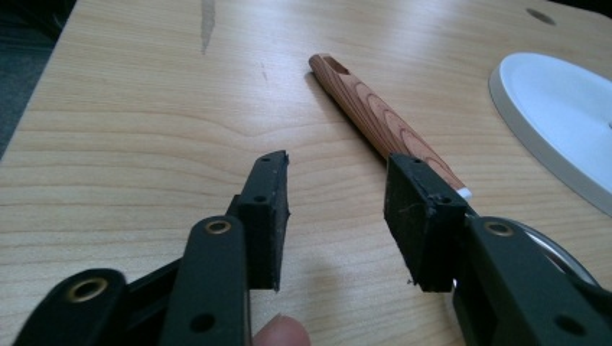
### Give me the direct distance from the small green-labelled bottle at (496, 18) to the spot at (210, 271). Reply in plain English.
I can't tell, because I don't see any small green-labelled bottle.

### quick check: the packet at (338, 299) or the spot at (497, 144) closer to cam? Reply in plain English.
The camera can't see the packet from here.

